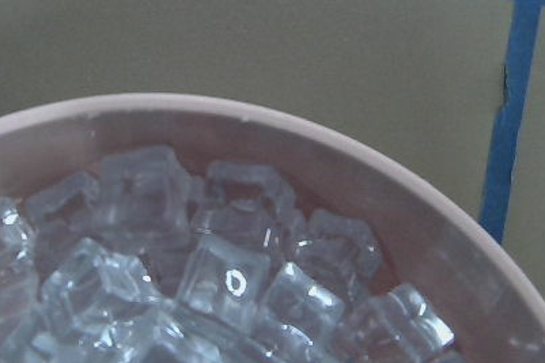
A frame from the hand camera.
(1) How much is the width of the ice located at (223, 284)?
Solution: I'd say 2.1 cm.
